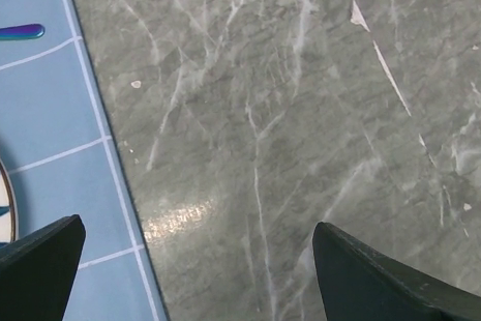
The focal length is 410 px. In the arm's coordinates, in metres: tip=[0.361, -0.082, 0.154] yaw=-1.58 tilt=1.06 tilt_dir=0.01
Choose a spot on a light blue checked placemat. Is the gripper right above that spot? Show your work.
Light blue checked placemat: at (29, 95)
Going straight down, the gripper lands at: (211, 241)
Offset right in the picture ≈ -0.140 m
Offset up in the picture ≈ 0.108 m
Picture right, in the arm's axes = (cos(yaw), sin(yaw)) = (cos(-1.58), sin(-1.58)) = (-0.009, -1.000)
Picture up, in the arm's axes = (-sin(yaw), cos(yaw)) = (1.000, -0.009)
Move = offset right × picture right + offset up × picture up = -0.140 × (-0.009, -1.000) + 0.108 × (1.000, -0.009) = (0.109, 0.139) m
Target = tip + move = (0.361, -0.082) + (0.109, 0.139) = (0.470, 0.057) m
Distance to move = √(0.109² + 0.139²) = 0.177 m
Lined up (within 0.02 m)? 0.177 ≥ 0.02, so no
